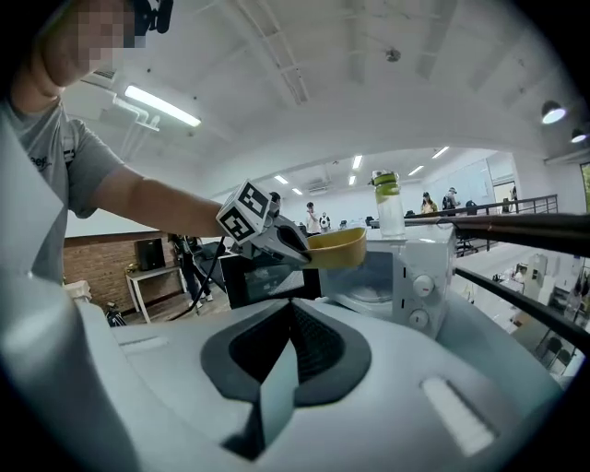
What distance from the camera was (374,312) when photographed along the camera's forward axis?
1.140 feet

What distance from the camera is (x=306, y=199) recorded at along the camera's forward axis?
5130 mm

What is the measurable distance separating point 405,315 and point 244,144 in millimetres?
3306

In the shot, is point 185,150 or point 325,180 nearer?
point 185,150

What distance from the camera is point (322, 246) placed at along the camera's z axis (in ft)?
1.304

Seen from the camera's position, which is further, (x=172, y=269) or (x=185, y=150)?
(x=185, y=150)

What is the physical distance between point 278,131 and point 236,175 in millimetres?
1228

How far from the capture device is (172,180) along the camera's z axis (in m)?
2.370

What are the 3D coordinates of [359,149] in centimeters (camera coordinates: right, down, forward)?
(108.7, -135.8, 195.6)

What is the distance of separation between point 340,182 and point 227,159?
3.680m

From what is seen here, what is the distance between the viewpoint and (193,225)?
0.231 metres

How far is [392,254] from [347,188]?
16.385 ft

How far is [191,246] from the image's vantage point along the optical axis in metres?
1.897

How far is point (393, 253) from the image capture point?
28.7 centimetres

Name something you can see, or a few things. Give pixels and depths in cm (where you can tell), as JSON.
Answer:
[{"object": "microwave", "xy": [419, 268], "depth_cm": 21.1}, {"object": "container", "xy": [339, 246]}]

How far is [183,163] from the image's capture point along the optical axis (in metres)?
2.579

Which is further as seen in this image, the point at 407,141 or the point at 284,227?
the point at 407,141

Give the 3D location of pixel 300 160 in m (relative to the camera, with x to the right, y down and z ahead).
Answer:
(0.133, -1.251, 2.261)
